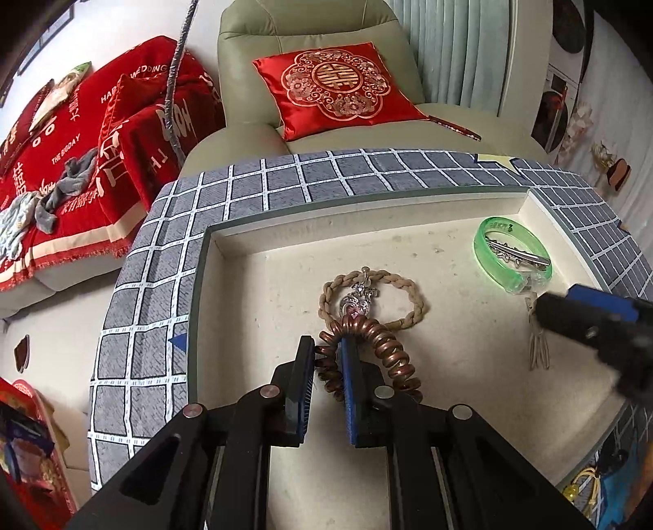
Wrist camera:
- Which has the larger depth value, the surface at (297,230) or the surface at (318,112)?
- The surface at (318,112)
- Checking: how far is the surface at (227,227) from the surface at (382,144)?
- Approx. 462 mm
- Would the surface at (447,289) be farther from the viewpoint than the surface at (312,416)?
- Yes
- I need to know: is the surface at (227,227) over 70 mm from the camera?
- Yes
